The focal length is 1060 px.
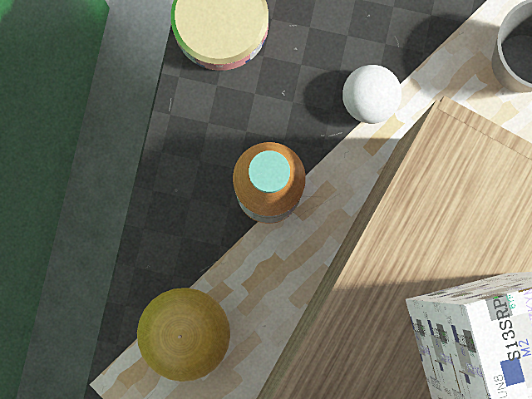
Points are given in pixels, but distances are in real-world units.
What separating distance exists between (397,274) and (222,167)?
0.266 meters

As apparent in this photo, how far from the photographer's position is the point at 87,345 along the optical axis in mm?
1645

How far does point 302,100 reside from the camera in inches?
37.14

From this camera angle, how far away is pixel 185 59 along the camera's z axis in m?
0.946

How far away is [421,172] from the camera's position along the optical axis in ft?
2.381

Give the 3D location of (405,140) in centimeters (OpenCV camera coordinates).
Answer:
(11.0, -4.6, 83.3)

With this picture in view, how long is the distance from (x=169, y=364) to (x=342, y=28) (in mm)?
335

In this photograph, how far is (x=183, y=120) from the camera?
942 mm

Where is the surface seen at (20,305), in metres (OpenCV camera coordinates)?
(-0.354, 0.153, 1.525)

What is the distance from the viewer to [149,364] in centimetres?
87.4

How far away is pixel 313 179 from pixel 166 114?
0.470 feet

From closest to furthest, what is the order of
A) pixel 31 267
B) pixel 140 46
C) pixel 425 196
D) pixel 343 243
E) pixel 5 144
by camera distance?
pixel 425 196, pixel 343 243, pixel 5 144, pixel 31 267, pixel 140 46

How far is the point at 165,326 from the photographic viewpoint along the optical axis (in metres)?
0.857

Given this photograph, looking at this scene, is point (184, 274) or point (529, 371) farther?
point (184, 274)

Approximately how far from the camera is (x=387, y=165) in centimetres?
89.4

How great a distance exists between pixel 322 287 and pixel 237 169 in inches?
4.73

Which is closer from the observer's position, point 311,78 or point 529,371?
point 529,371
